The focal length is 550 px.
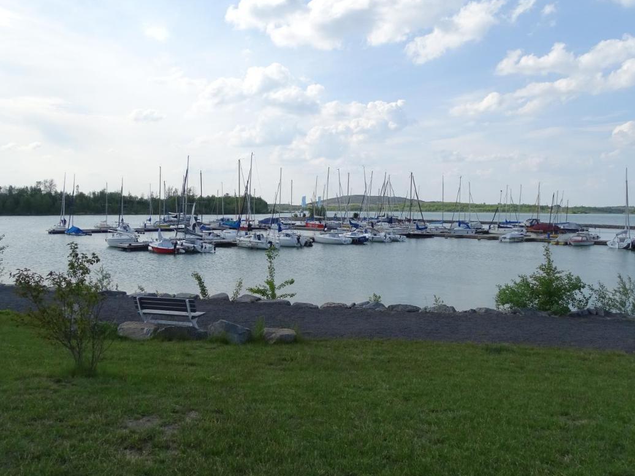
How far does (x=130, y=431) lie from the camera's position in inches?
177

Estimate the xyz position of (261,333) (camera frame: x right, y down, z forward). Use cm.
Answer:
(-93, 159, 904)

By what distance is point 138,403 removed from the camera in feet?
17.0

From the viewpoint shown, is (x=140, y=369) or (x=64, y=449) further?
(x=140, y=369)

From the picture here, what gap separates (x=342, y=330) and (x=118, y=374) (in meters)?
5.26

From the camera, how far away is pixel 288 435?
461 cm

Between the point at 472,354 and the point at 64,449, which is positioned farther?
the point at 472,354

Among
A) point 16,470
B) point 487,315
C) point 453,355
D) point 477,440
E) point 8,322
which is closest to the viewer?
point 16,470

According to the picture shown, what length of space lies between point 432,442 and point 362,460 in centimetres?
78

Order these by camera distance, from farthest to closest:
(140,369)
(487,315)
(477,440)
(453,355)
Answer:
1. (487,315)
2. (453,355)
3. (140,369)
4. (477,440)

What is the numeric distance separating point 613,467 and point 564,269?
40943mm

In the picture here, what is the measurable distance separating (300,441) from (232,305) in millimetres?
9389

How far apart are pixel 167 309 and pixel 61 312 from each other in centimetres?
380

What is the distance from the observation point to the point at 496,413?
5.43 m

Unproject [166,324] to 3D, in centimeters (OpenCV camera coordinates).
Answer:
(-269, 154, 962)

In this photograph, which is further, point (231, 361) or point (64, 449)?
point (231, 361)

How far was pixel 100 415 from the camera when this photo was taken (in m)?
4.83

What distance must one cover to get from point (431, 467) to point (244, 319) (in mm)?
8070

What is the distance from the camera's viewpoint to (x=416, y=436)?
15.5 ft

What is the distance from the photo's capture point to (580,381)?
7.02 meters

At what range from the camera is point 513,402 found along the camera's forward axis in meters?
5.85

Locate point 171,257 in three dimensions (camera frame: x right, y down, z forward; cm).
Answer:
(-1230, 167, 4581)

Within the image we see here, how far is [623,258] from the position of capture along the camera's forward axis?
50.4 metres
